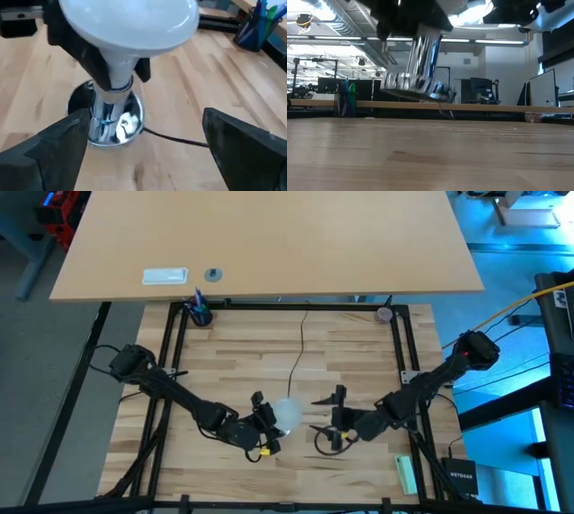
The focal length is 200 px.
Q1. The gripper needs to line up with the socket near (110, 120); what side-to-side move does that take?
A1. left: 3.1 cm

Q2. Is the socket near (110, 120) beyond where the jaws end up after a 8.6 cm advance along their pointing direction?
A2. yep

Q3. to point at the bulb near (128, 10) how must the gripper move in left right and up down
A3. left: 0.9 cm; up: 5.5 cm

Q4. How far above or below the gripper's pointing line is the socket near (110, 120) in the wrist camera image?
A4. down: 7.1 cm

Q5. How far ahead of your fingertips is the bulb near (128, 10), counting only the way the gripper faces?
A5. 5.4 cm

